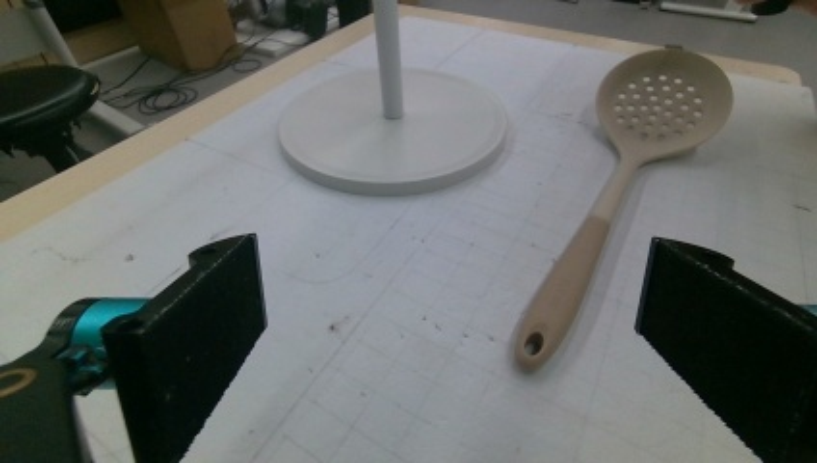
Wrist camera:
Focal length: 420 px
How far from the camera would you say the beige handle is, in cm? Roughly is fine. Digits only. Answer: 22
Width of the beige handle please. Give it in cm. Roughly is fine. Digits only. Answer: 2
